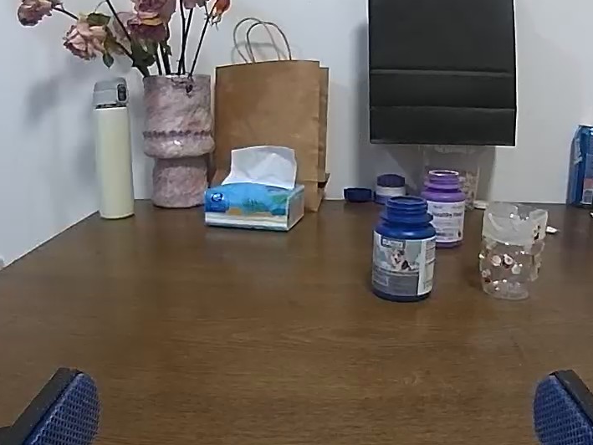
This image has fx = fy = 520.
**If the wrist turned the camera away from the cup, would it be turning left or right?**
left

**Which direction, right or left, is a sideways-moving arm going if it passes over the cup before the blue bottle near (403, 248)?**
left

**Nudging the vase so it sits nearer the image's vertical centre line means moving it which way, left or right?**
right

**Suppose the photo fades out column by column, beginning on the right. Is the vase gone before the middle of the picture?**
no

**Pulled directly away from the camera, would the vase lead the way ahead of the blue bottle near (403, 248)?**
yes

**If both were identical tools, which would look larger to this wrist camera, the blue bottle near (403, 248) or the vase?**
the blue bottle

